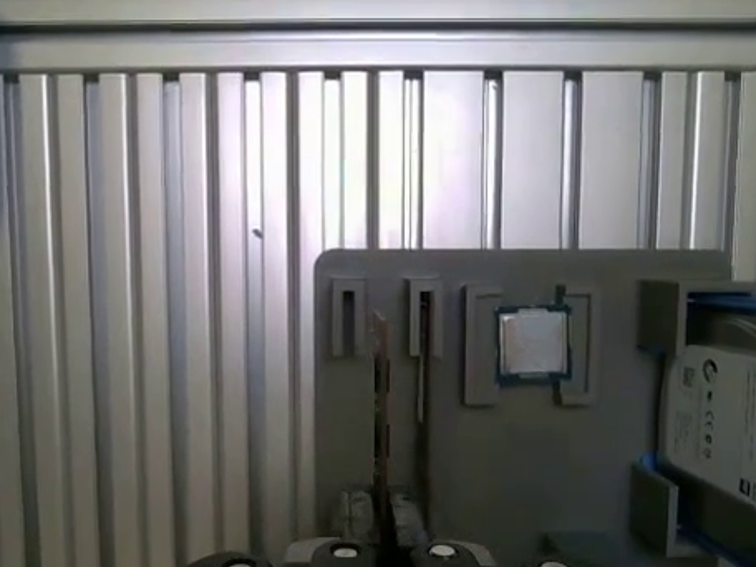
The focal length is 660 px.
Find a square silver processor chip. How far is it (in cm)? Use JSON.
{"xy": [534, 334], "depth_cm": 31.0}
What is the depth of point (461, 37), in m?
0.316
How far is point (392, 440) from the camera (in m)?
0.326
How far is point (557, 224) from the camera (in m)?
0.323
